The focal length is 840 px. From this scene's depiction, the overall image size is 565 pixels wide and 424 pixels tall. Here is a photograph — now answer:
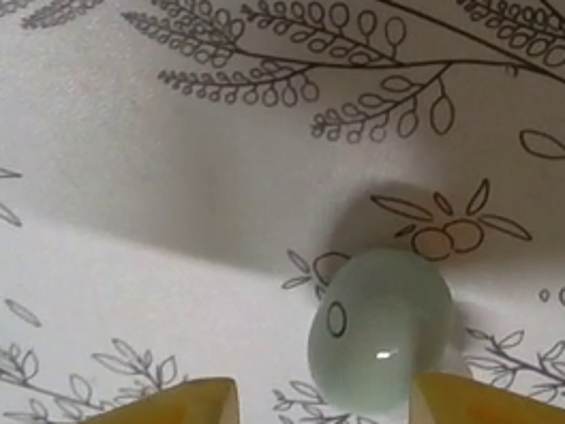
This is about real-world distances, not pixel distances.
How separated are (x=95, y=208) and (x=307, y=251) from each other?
27 mm

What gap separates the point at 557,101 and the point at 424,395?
0.035 metres

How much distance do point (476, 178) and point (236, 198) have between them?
0.029m

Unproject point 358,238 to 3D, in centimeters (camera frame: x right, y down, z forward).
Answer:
(1.0, 0.3, 10.6)

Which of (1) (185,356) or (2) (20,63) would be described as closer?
(2) (20,63)

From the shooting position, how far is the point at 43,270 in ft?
0.374

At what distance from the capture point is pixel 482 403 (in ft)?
0.278

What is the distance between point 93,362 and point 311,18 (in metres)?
0.061

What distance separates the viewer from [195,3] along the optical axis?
9.0 centimetres

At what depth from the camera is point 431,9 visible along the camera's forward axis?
8.7 cm

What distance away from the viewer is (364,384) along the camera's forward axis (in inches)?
4.09

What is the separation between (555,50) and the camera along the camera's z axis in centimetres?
8.9

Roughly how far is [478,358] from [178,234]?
0.142ft

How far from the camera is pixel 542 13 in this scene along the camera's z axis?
86mm

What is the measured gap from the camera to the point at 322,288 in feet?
0.363

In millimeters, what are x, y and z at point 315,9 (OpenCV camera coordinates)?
(4, -22, 89)

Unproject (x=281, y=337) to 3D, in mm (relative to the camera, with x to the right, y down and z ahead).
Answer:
(0, 17, 116)

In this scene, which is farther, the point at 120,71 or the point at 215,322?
the point at 215,322

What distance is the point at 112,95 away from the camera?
0.098 meters

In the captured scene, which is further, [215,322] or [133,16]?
[215,322]
